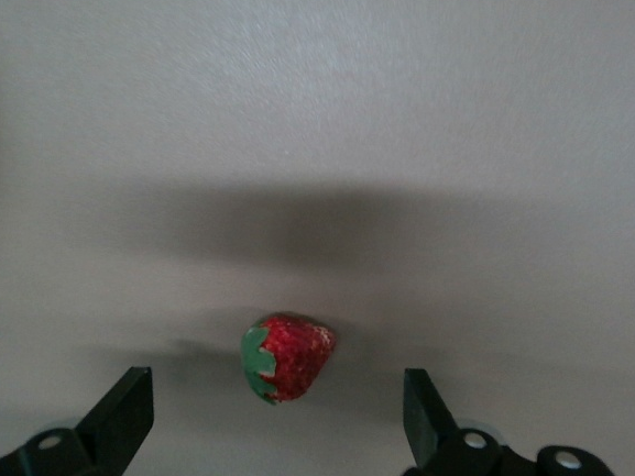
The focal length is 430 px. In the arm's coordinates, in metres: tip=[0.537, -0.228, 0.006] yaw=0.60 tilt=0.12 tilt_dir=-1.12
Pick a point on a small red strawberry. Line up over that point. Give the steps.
Small red strawberry: at (286, 349)
Where the gripper would land: (279, 378)
Error right in the image ≈ 0.004 m
Error up in the image ≈ 0.017 m
Image right, in the arm's axes = (cos(yaw), sin(yaw)) = (cos(0.60), sin(0.60)) = (0.825, 0.565)
Image up, in the arm's axes = (-sin(yaw), cos(yaw)) = (-0.565, 0.825)
Move = error right × image right + error up × image up = 0.004 × (0.825, 0.565) + 0.017 × (-0.565, 0.825) = (-0.006, 0.016) m
New position = tip + move = (0.537, -0.228) + (-0.006, 0.016) = (0.531, -0.212) m
Distance to move = √((-0.006)² + 0.016²) = 0.017 m
Already lined up (within 0.02 m)? 0.017 < 0.02, so yes
